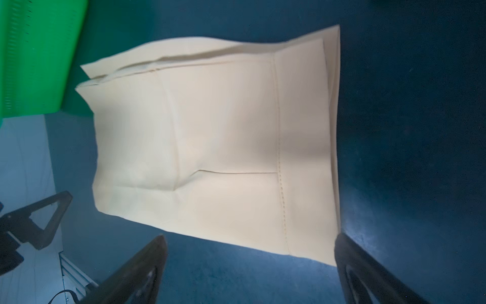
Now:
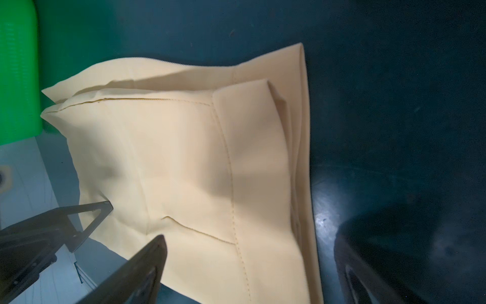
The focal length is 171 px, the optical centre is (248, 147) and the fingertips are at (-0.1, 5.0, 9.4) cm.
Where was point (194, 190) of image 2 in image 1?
[238, 138]
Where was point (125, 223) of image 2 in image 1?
[147, 187]
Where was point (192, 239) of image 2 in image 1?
[227, 181]
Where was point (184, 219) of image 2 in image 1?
[221, 165]
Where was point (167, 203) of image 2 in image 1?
[203, 158]
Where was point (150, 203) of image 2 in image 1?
[183, 162]
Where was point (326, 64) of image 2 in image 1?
[354, 42]
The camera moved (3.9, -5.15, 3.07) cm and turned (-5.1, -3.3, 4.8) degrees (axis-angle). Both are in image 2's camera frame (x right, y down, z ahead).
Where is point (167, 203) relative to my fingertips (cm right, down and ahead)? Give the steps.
In image 1: (203, 158)
Lens distortion: small
With the camera's turn undone = (203, 158) rotated by (5.1, 3.3, -4.8) degrees = (214, 146)
Shift in y = 146 - 203 = -57 px
Pixels from centre = 146 - 147 = -1 px
Depth = (focal length × move down - pixels from centre × move ahead) / shift = (171 × (-5.15) - (-1) × 3.07) / (-57) = (-880.65 - (-3.07)) / (-57) = -877.58 / (-57) = 15.4 cm
Right of the camera ≈ -7.3 cm
Down from the camera ≈ 4.7 cm
From the fingertips = (right, down, depth) - fingertips = (-7.3, 4.7, 15.4) - (-0.1, 5.0, 9.4) = (-7.2, -0.3, 6.0) cm
Would closing now pinch that exact spot? no
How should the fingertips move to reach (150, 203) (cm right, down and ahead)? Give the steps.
In image 1: (183, 162)
Lens distortion: small
With the camera's turn undone = (183, 162) rotated by (5.1, 3.3, -4.8) degrees = (195, 151)
Shift in y = 151 - 203 = -52 px
Pixels from centre = 151 - 147 = 4 px
Depth = (focal length × move down - pixels from centre × move ahead) / shift = (171 × (-5.15) - 4 × 3.07) / (-52) = (-880.65 - 12.28) / (-52) = -892.93 / (-52) = 17.2 cm
Right of the camera ≈ -10.0 cm
Down from the camera ≈ 5.3 cm
From the fingertips = (right, down, depth) - fingertips = (-10.0, 5.3, 17.2) - (-0.1, 5.0, 9.4) = (-9.9, 0.3, 7.8) cm
Would closing now pinch that exact spot? no
